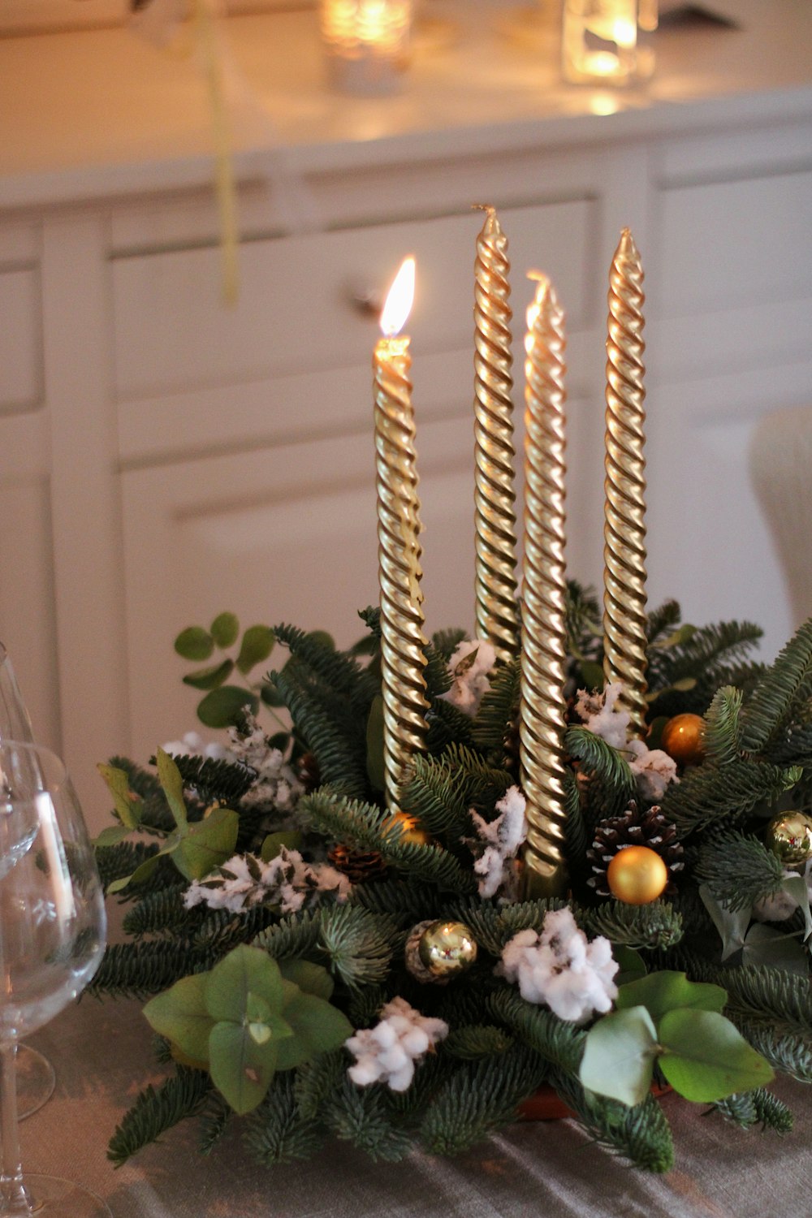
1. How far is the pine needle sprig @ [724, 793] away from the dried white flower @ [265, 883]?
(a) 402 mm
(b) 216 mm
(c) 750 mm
b
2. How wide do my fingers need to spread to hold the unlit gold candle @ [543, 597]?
17 mm
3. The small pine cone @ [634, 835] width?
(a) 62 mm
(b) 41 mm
b
